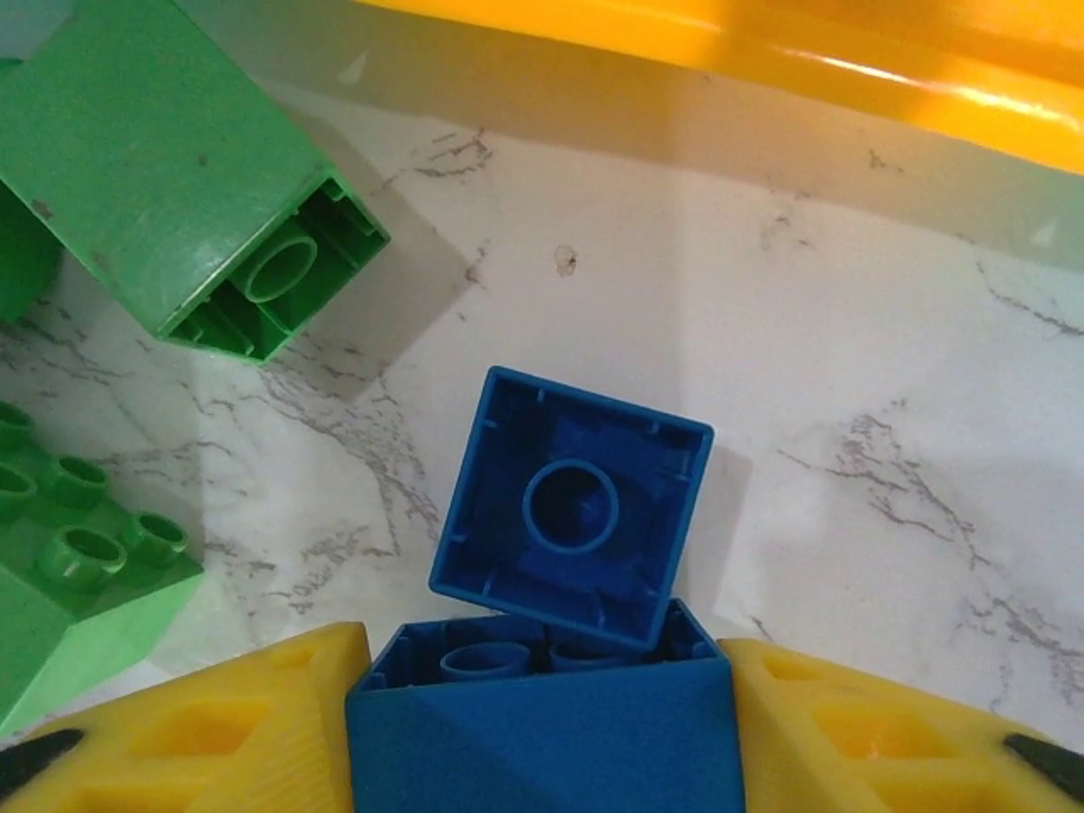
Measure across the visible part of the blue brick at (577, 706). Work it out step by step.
Physical span: about 4.5 cm
Edges: (348, 706), (734, 706)
Apparent span = 734 - 348 = 386 px
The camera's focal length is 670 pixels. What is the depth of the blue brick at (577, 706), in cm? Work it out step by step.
Depth = focal length * physical span / apparent span = 670 * 4.5 / 386 = 7.8 cm
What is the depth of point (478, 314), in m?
0.114
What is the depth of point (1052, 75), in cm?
7.8
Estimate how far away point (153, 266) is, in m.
0.083
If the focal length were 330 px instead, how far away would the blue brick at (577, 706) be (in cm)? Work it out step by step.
Depth = focal length * physical span / apparent span = 330 * 4.5 / 386 = 3.8 cm
